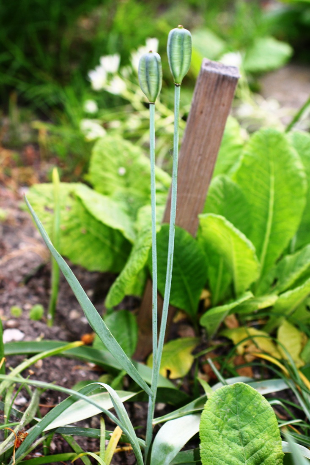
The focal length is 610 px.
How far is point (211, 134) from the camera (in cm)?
55.7
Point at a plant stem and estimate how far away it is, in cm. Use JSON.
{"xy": [167, 277], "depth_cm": 43.4}
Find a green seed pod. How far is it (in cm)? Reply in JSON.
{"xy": [179, 52], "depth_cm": 38.7}
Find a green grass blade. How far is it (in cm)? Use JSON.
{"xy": [90, 309], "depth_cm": 43.3}
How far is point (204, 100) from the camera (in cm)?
54.1
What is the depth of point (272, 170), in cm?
63.9
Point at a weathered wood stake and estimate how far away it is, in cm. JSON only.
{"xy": [195, 170], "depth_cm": 57.4}
